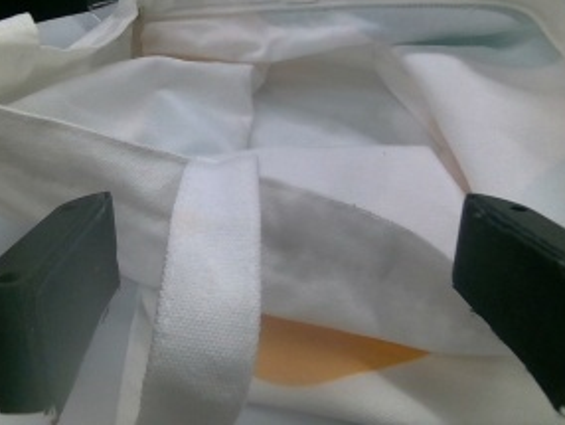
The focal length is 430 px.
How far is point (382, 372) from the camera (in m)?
0.164
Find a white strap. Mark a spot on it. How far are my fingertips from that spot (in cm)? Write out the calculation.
Where the fingertips would meet: pixel (280, 212), depth ≈ 11.2 cm
White strap: pixel (204, 342), depth ≈ 9.6 cm
Forward = object depth - fingertip depth = 9.6 - 11.2 = -1.6 cm
Right of the fingertips ≈ -1.8 cm
Down from the fingertips ≈ 2.8 cm
Distance = √(forward² + right² + down²) = √((-1.6)² + (-1.8)² + 2.8²) = 3.7 cm
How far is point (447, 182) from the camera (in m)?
0.192
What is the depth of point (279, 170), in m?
0.202
